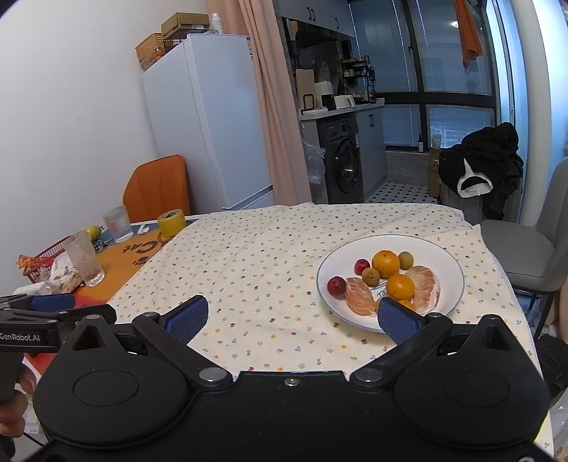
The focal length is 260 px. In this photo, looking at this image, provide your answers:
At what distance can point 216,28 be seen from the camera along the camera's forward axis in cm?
105.0

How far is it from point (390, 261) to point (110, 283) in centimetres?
59.6

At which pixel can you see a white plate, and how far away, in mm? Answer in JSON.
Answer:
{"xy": [451, 263], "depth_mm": 334}

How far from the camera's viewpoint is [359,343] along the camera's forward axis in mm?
296

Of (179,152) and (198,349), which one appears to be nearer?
(198,349)

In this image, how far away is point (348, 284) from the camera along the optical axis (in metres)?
0.351

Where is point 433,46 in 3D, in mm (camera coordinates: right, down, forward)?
(1416, -1889, 1855)

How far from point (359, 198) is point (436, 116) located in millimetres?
1287

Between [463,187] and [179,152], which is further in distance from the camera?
[179,152]

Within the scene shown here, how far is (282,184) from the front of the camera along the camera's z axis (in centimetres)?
145.1

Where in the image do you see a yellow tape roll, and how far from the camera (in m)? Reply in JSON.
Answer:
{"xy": [171, 222], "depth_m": 0.675}

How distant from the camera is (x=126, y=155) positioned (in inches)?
48.85

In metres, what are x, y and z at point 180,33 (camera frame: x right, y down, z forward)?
(-0.535, -0.970, 0.913)

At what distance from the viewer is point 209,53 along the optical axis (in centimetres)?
95.4

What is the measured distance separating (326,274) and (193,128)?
1037mm

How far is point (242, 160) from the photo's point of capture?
124.7cm

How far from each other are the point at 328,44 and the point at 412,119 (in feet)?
4.095

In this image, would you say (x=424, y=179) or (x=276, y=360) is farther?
(x=424, y=179)

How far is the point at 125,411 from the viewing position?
0.037 meters
